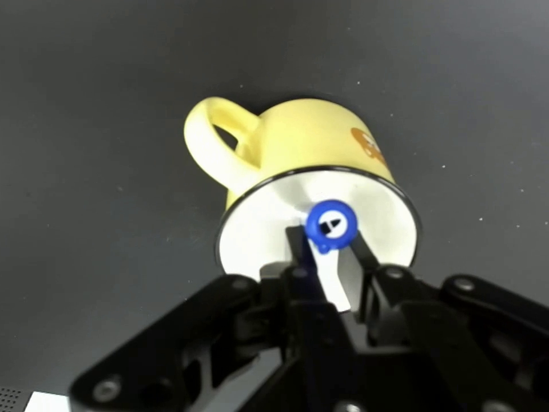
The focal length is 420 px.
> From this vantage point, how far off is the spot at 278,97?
Roughly 0.240 m.
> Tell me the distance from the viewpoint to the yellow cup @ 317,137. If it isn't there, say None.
Roughly 0.200 m.
